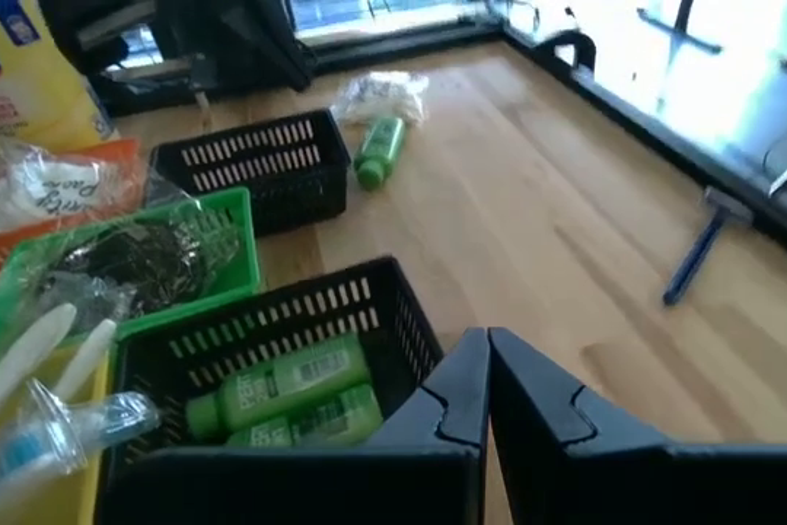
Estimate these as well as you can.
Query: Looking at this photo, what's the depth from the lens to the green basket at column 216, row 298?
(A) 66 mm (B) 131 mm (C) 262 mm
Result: (C) 262 mm
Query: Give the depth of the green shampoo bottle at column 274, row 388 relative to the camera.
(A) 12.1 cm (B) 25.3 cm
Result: (B) 25.3 cm
